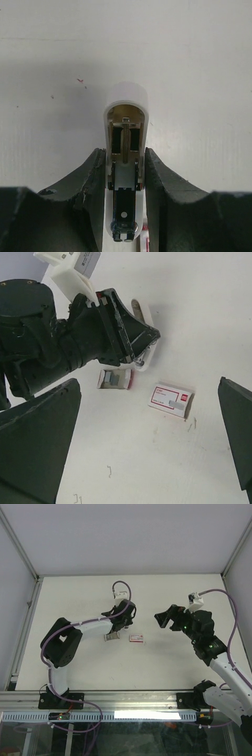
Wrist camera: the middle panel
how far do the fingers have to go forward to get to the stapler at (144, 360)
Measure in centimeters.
Around 15.8 cm forward.
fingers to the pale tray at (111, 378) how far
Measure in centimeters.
I'd put it at 32.5 cm.
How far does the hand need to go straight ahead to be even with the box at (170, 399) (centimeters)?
About 10.3 cm, forward only.
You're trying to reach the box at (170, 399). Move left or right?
I'd say right.
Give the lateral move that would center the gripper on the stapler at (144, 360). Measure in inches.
That's 0.5 in to the left.
